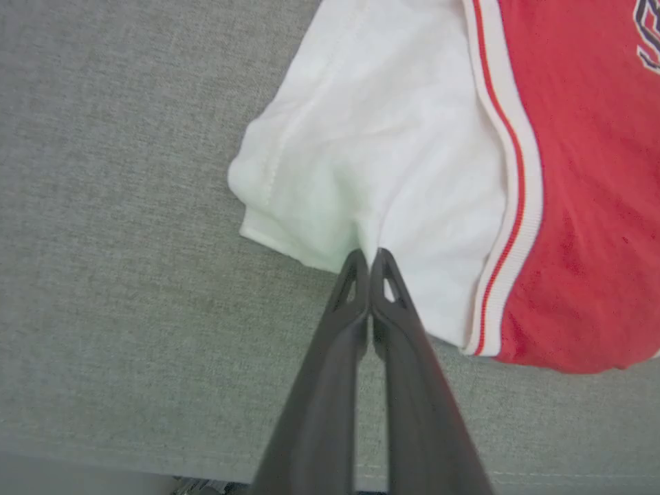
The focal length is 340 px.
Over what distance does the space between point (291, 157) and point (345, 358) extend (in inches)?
3.20

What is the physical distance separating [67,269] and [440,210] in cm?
14.1

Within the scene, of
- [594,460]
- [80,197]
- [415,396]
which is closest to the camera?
[415,396]

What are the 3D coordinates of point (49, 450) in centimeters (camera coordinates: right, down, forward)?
(-10.1, 7.4, 12.6)

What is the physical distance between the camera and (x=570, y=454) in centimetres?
14.7

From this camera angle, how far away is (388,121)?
129mm

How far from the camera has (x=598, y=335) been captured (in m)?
0.14

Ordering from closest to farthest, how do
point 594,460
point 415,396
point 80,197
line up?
point 415,396
point 80,197
point 594,460

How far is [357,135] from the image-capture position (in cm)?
12.6

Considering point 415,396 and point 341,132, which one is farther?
point 341,132

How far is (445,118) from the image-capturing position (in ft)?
0.44

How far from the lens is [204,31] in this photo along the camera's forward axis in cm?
13.2

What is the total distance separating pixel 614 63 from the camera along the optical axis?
0.15 m

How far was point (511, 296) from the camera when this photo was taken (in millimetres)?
140

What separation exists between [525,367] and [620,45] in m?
0.17

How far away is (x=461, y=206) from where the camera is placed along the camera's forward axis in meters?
0.14

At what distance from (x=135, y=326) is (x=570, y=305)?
0.586ft

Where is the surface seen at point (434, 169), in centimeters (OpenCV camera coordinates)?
(4.3, -3.2, 13.4)

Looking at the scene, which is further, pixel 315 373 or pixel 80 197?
pixel 80 197

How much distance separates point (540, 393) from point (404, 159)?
0.12 metres

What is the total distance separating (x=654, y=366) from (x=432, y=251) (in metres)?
0.13

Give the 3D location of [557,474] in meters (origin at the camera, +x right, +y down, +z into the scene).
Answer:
(0.105, 0.106, 0.147)
